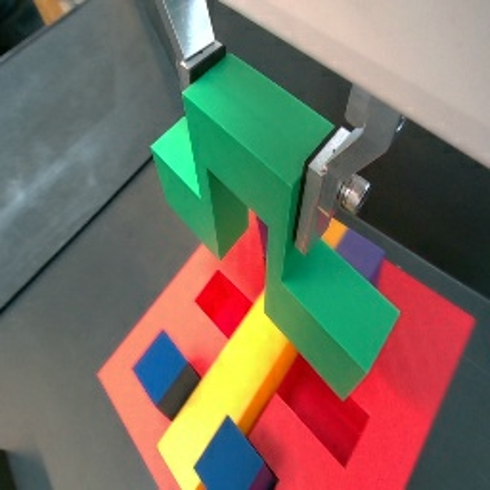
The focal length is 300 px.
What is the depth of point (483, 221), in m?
0.254
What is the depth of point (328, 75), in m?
0.313
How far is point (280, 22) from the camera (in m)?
0.079
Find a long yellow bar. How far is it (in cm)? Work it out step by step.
Location: (253, 364)
Opposite edges: (203, 378), (258, 416)
Apparent size = √((258 − 203)² + (416 − 378)²) = 67 px
Real size ≈ 4.8 cm
Distance from the camera = focal length × real size ÷ apparent size = 300 × 4.8 ÷ 67 = 21.5 cm
